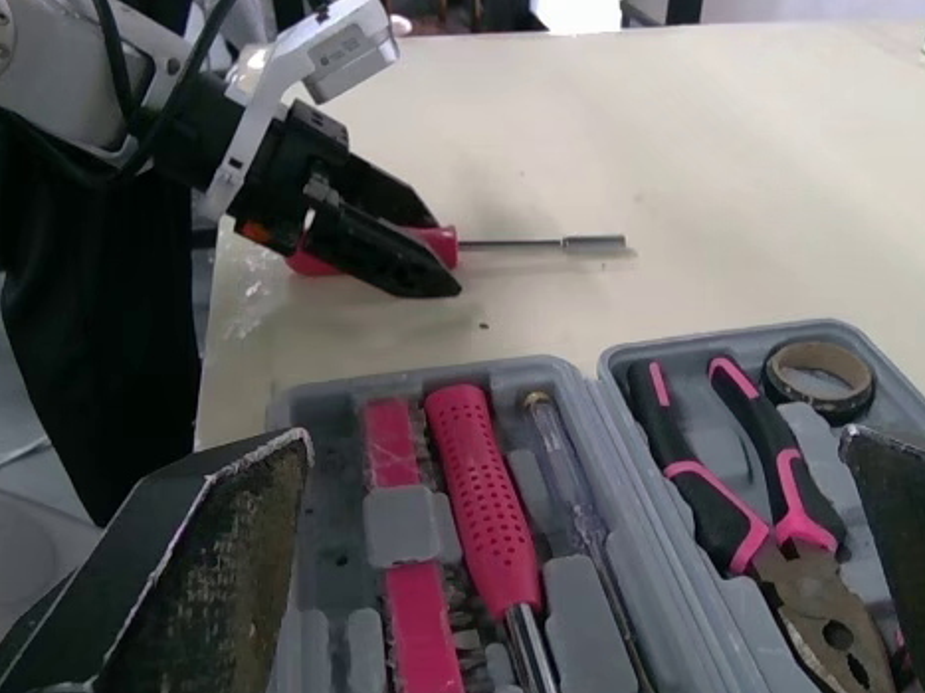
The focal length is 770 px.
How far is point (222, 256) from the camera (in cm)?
40.1
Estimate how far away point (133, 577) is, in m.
0.061
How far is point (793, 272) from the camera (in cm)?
40.3
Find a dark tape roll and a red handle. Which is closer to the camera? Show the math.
Dark tape roll: pixel (795, 355), depth ≈ 31.5 cm
Red handle: pixel (500, 555), depth ≈ 23.6 cm
Comparison: 23.6 < 31.5
Closer to the camera: red handle
